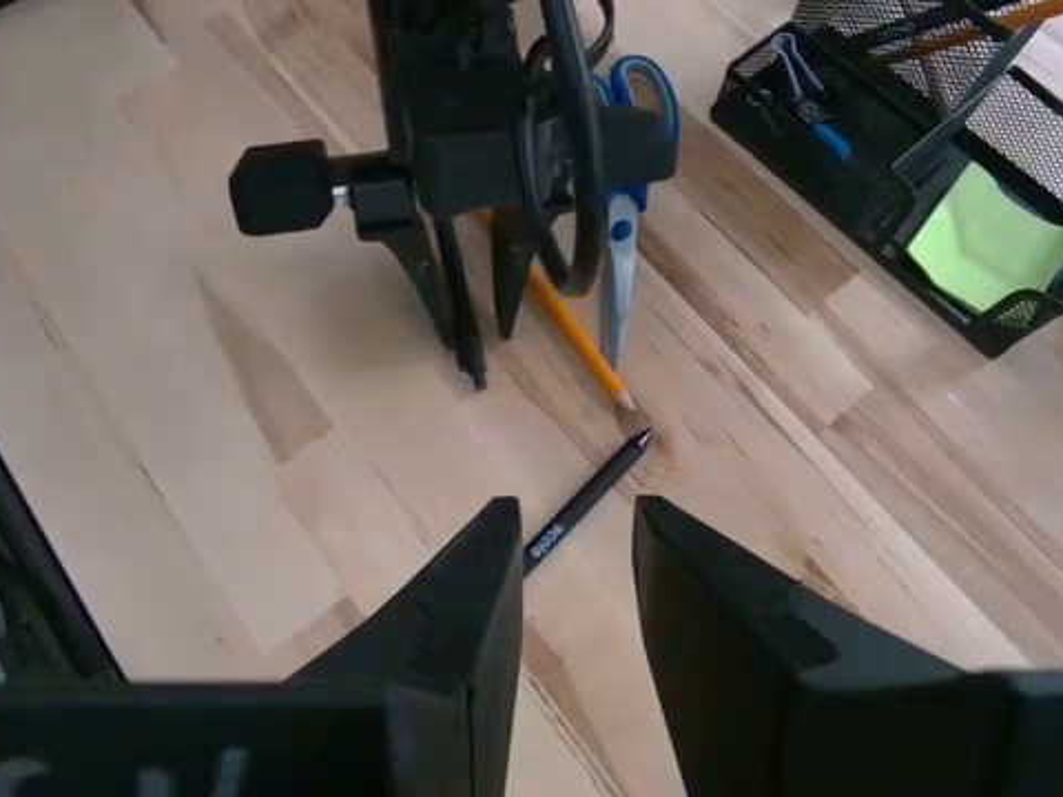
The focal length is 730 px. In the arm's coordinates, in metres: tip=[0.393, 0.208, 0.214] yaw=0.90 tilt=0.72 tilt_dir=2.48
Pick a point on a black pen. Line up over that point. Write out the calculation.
Black pen: pixel (621, 463)
Where the gripper would land: (548, 621)
Error right in the image: about 0.034 m
Error up in the image: about 0.071 m
Image right, in the arm's axes = (cos(yaw), sin(yaw)) = (cos(0.90), sin(0.90)) = (0.622, 0.783)
Image up, in the arm's axes = (-sin(yaw), cos(yaw)) = (-0.783, 0.622)
Move = error right * image right + error up * image up = 0.034 * (0.622, 0.783) + 0.071 * (-0.783, 0.622) = (-0.034, 0.071) m
New position = tip + move = (0.393, 0.208) + (-0.034, 0.071) = (0.359, 0.279) m
Distance to move = sqrt((-0.034)^2 + 0.071^2) = 0.079 m
Lined up already (within 0.02 m)? 0.079 >= 0.02, so no
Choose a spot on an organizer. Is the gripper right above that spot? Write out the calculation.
Organizer: pixel (940, 111)
Where the gripper would land: (548, 621)
Error right in the image: about 0.208 m
Error up in the image: about 0.252 m
Image right, in the arm's axes = (cos(yaw), sin(yaw)) = (cos(0.90), sin(0.90)) = (0.622, 0.783)
Image up, in the arm's axes = (-sin(yaw), cos(yaw)) = (-0.783, 0.622)
Move = error right * image right + error up * image up = 0.208 * (0.622, 0.783) + 0.252 * (-0.783, 0.622) = (-0.068, 0.320) m
New position = tip + move = (0.393, 0.208) + (-0.068, 0.320) = (0.325, 0.528) m
Distance to move = sqrt((-0.068)^2 + 0.320^2) = 0.327 m
Lined up (within 0.02 m)? 0.327 >= 0.02, so no
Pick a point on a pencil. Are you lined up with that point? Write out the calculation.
Pencil: pixel (565, 319)
Where the gripper would land: (548, 621)
Error right in the image: about 0.011 m
Error up in the image: about 0.145 m
Image right, in the arm's axes = (cos(yaw), sin(yaw)) = (cos(0.90), sin(0.90)) = (0.622, 0.783)
Image up, in the arm's axes = (-sin(yaw), cos(yaw)) = (-0.783, 0.622)
Move = error right * image right + error up * image up = 0.011 * (0.622, 0.783) + 0.145 * (-0.783, 0.622) = (-0.107, 0.099) m
New position = tip + move = (0.393, 0.208) + (-0.107, 0.099) = (0.286, 0.307) m
Distance to move = sqrt((-0.107)^2 + 0.099^2) = 0.146 m
Lined up (within 0.02 m)? 0.146 >= 0.02, so no
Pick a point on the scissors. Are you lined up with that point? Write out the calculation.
Scissors: pixel (641, 67)
Where the gripper would land: (548, 621)
Error right in the image: about 0.059 m
Error up in the image: about 0.309 m
Image right, in the arm's axes = (cos(yaw), sin(yaw)) = (cos(0.90), sin(0.90)) = (0.622, 0.783)
Image up, in the arm's axes = (-sin(yaw), cos(yaw)) = (-0.783, 0.622)
Move = error right * image right + error up * image up = 0.059 * (0.622, 0.783) + 0.309 * (-0.783, 0.622) = (-0.205, 0.238) m
New position = tip + move = (0.393, 0.208) + (-0.205, 0.238) = (0.188, 0.446) m
Distance to move = sqrt((-0.205)^2 + 0.238^2) = 0.314 m
Lined up (within 0.02 m)? 0.314 >= 0.02, so no
